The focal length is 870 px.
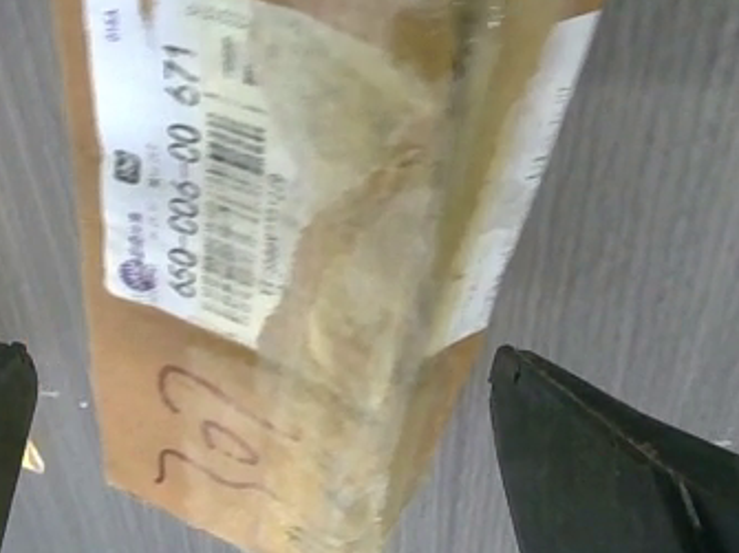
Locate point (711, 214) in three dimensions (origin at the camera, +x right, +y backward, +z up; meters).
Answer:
(0.075, -0.200, 0.014)

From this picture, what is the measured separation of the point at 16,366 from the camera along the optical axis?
133mm

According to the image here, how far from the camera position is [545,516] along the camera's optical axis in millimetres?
123

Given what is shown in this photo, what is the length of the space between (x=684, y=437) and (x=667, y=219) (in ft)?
0.371

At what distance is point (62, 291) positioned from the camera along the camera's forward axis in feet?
1.008

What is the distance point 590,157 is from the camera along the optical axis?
201 mm

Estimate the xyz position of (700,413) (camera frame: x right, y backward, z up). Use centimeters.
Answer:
(8.5, -23.5, -3.5)

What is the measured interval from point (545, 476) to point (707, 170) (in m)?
0.100

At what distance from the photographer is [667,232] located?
0.206m

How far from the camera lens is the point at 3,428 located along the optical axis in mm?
127

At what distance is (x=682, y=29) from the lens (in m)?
0.177

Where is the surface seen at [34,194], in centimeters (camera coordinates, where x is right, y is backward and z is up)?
(-11.2, -28.0, 2.7)

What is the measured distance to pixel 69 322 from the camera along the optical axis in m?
0.317

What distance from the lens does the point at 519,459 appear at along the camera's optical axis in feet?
0.444
